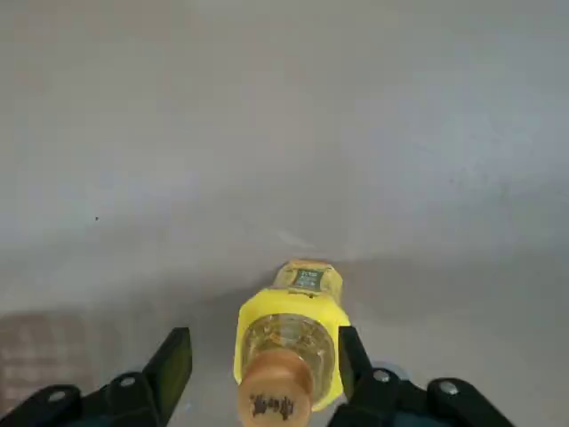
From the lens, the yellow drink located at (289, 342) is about 15.6 cm away.
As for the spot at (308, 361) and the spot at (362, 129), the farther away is the spot at (362, 129).
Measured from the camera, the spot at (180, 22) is 36.4 cm away.
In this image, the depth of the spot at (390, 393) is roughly 9.4 cm.
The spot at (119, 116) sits 37.3 cm from the camera.
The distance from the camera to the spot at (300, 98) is 34.7 cm.
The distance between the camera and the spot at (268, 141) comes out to 35.0 cm.
